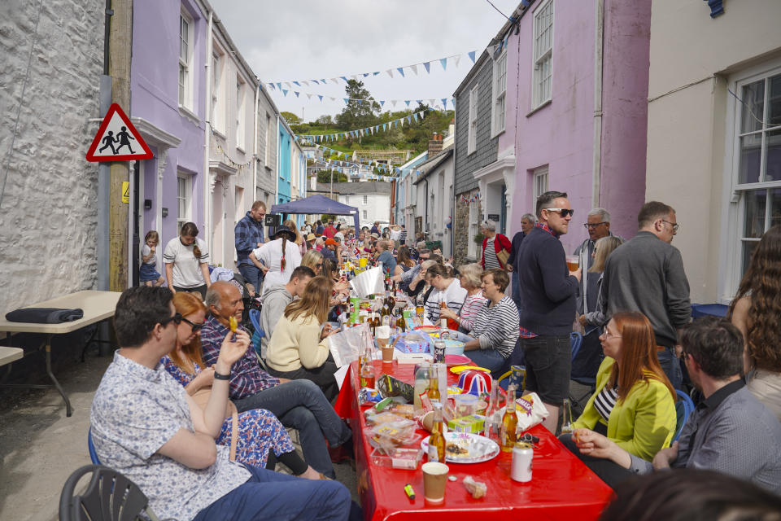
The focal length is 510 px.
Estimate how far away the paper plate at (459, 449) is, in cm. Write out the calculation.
Edges: (420, 444), (499, 451)
Real size ≈ 36.8 cm
Apparent size = √((499 − 420)² + (451 − 444)²) = 79 px
Depth = focal length × real size / apparent size = 510 × 36.8 / 79 = 237.6 cm
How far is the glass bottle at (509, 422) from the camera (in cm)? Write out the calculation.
Edges: (511, 385), (507, 452)
Real size ≈ 31.6 cm
Apparent size = √((511 − 507)² + (452 − 385)²) = 67 px
Depth = focal length × real size / apparent size = 510 × 31.6 / 67 = 240.5 cm
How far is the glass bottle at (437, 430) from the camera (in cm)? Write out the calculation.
Edges: (438, 405), (436, 461)
Real size ≈ 25.0 cm
Apparent size = √((438 − 436)² + (461 − 405)²) = 56 px
Depth = focal length × real size / apparent size = 510 × 25.0 / 56 = 227.7 cm
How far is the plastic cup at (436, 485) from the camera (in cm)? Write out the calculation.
Edges: (436, 462), (430, 503)
Real size ≈ 15.7 cm
Apparent size = √((436 − 430)² + (503 − 462)²) = 41 px
Depth = focal length × real size / apparent size = 510 × 15.7 / 41 = 195.3 cm
